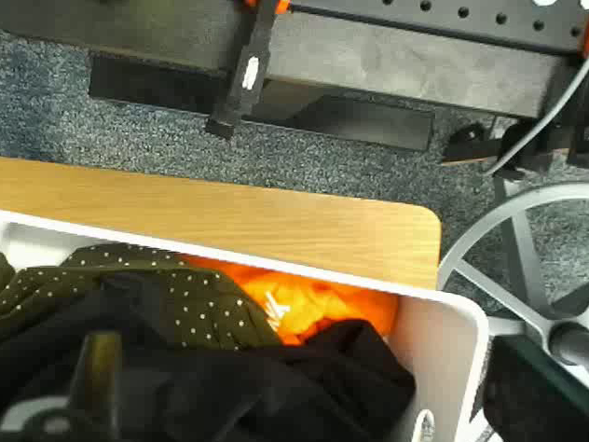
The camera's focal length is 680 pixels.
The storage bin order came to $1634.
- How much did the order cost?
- $1634
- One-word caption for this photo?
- Laundry
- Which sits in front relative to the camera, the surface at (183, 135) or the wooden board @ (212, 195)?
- the wooden board @ (212, 195)
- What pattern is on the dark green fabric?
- It has small, pale polka dots.
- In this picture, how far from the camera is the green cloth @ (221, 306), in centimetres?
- 55 cm
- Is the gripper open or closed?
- The gripper looks open, with its parts apart at the bottom left and right edges.
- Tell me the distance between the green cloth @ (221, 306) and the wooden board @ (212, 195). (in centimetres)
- 11 cm
